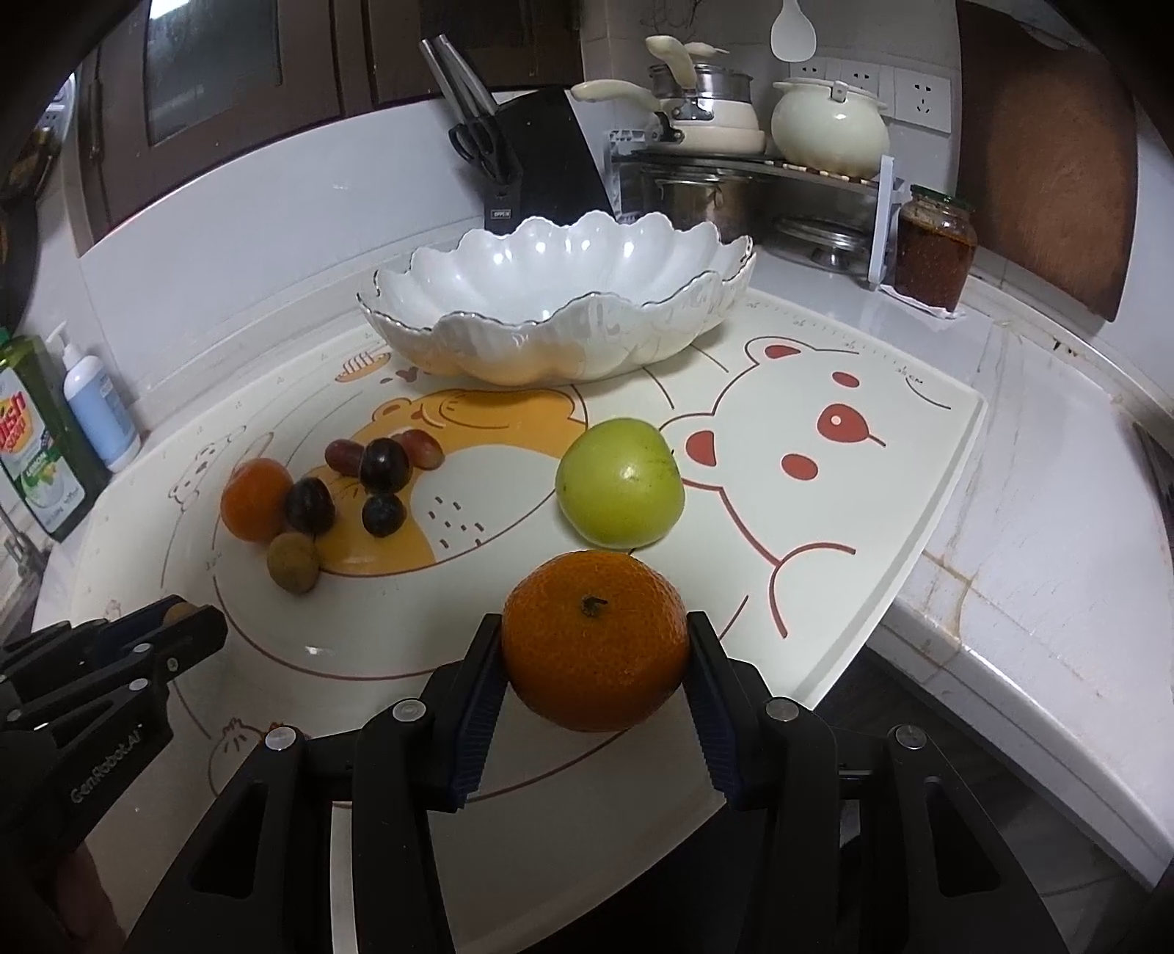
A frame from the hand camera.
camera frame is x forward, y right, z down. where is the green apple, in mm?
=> (153, 8, -8)
